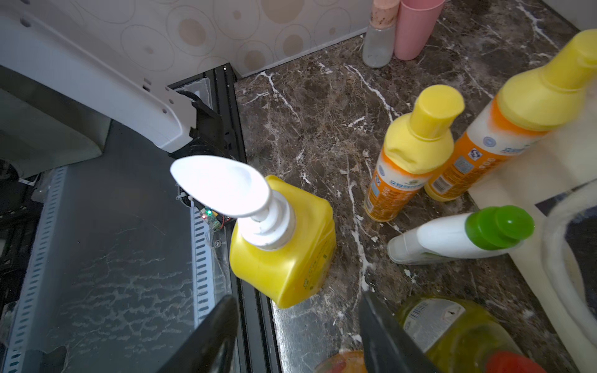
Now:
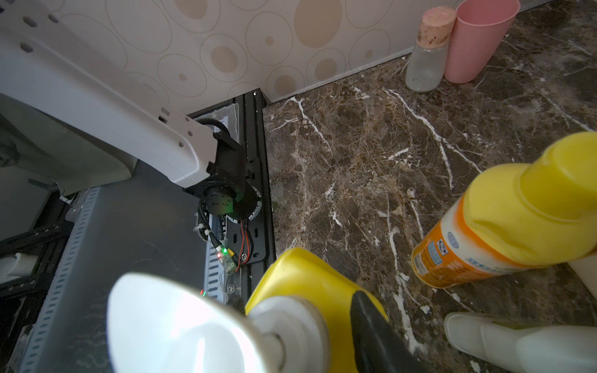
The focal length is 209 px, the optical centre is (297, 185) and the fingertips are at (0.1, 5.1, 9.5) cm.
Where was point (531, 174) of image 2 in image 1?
[413, 115]
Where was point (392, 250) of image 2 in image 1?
[350, 198]
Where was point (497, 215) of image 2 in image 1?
[399, 143]
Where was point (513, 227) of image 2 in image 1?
[406, 149]
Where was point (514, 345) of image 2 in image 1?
[416, 233]
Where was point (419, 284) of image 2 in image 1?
[370, 222]
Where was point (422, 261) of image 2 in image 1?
[370, 200]
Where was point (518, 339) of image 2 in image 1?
[419, 229]
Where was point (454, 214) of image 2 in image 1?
[381, 151]
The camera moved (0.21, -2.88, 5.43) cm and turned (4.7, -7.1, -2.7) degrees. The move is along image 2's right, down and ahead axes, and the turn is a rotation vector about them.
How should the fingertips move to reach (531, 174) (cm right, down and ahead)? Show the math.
Match in image 1: (413, 115)
Lens distortion: small
Corrected for the turn = (413, 115) rotated by (-4.7, 7.1, 2.7) degrees = (449, 135)
Parallax in x = 449 - 531 = -82 px
Pixels from centre = 449 - 297 = 152 px
Depth = (focal length * move right - pixels from centre * move ahead) / parallax = (209 * 0.21 - 152 * 5.43) / (-82) = (43.89 - 825.36) / (-82) = -781.47 / (-82) = 9.5 cm
Right of the camera = (x - centre x) * depth / focal length = (531 - 297) * 9.5 / 209 = 10.6 cm
Down from the camera = (y - centre y) * depth / focal length = (174 - 185) * 9.5 / 209 = -0.5 cm
Offset = (right, down, depth) - fingertips = (10.6, -0.5, 9.5) - (0.1, 5.1, 9.5) = (10.5, -5.6, 0.0) cm
Would the fingertips close on that exact spot? no
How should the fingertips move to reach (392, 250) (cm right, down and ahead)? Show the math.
Match in image 1: (350, 198)
Lens distortion: small, but non-square pixels can throw off triangulation
Depth by eye: about 30.1 cm
Right of the camera: about 13.7 cm
Down from the camera: about 8.7 cm
Offset = (right, down, depth) - fingertips = (13.7, 8.7, 30.1) - (0.1, 5.1, 9.5) = (13.6, 3.6, 20.6) cm
Would the fingertips close on that exact spot? no
